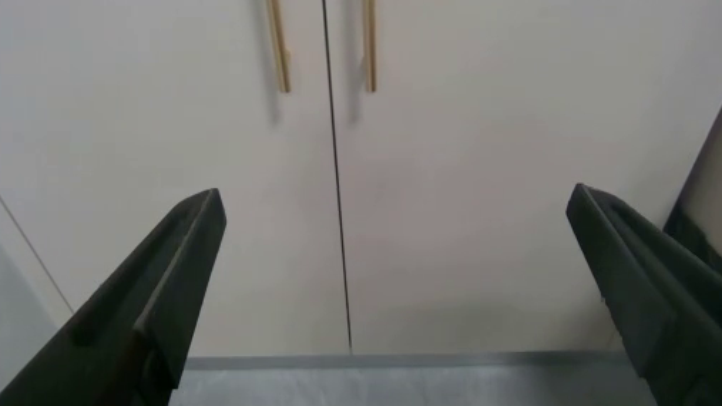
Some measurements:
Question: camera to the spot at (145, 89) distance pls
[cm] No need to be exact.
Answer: 46 cm or so.

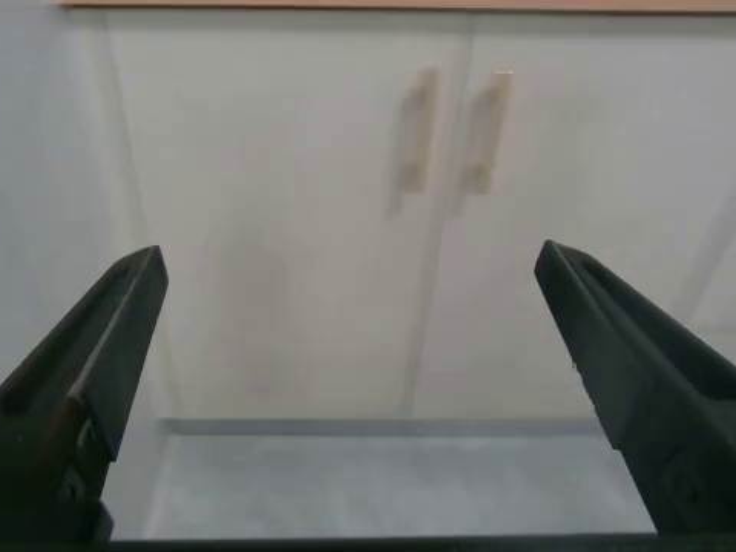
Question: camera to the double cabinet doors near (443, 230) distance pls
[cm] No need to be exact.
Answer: 70 cm or so.

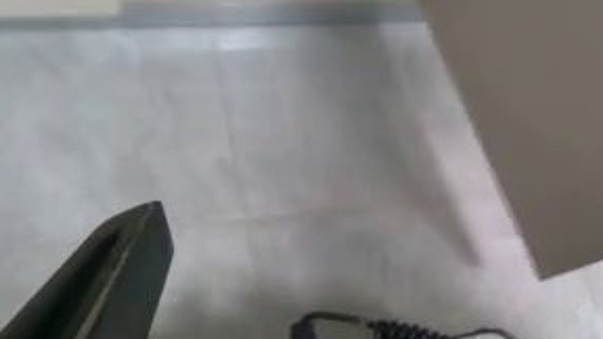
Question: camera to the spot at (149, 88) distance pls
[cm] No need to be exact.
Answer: 89 cm or so.

